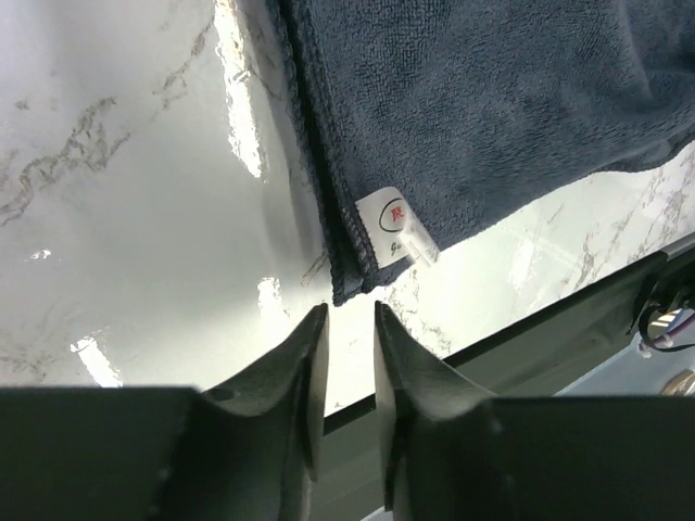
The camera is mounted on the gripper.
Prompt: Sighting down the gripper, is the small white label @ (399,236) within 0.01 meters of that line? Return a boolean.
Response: False

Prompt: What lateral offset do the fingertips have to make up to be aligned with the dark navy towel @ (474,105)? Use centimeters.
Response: It comes to 4.4 centimeters to the right.

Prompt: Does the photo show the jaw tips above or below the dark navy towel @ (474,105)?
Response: The jaw tips appear below the dark navy towel @ (474,105) in the photo.

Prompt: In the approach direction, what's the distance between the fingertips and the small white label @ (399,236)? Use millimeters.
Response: That'd be 19 millimeters.

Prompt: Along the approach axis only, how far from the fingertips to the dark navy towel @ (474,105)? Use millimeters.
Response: About 57 millimeters, forward only.

